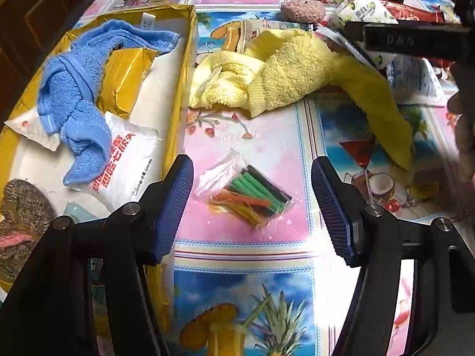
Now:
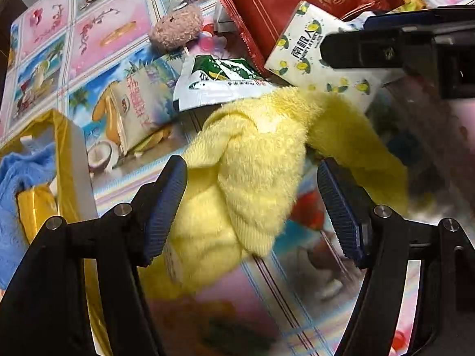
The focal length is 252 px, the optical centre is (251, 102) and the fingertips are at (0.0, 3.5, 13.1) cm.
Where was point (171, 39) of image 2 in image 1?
[302, 14]
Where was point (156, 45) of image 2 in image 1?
[287, 13]
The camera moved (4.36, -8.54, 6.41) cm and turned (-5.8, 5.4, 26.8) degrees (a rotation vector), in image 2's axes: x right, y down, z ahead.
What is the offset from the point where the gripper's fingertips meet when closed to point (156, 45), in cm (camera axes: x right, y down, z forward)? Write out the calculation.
Same point in image 1: (287, 13)
Lens distortion: small
Corrected for the turn = (287, 13) rotated by (5.8, -5.4, -26.8) degrees = (213, -17)
Disparity in y = -17 - 45 = -62 px
Pixels from centre = -17 - 102 = -119 px
Depth = (focal length * move down - pixels from centre * move ahead) / disparity = (252 * (-8.54) - (-119) * 6.41) / (-62) = (-2152.08 - (-762.79)) / (-62) = -1389.29 / (-62) = 22.4 cm
Right of the camera ~ -9.1 cm
Down from the camera ~ -5.4 cm
From the fingertips = (right, down, depth) - fingertips = (-9.1, -5.4, 22.4) - (0.0, 3.5, 13.1) = (-9.1, -8.9, 9.3) cm
Would the fingertips close on that exact spot? no
